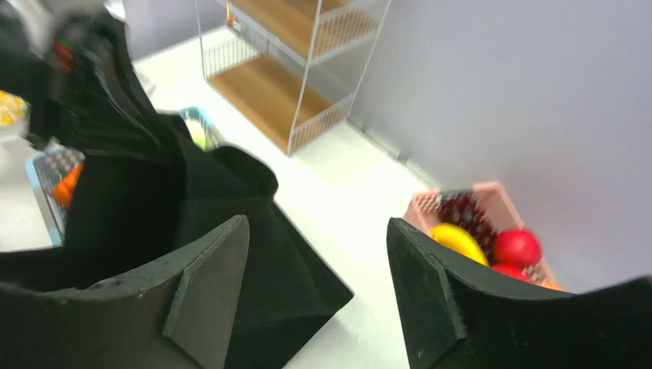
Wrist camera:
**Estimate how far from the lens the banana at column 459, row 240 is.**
61.7 cm

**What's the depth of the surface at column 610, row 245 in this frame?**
59.5 cm

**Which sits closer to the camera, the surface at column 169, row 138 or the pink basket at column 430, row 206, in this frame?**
the surface at column 169, row 138

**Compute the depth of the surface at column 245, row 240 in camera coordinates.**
14.7 cm

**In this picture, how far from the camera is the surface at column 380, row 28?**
64.4 cm

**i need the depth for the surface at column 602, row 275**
63.8 cm

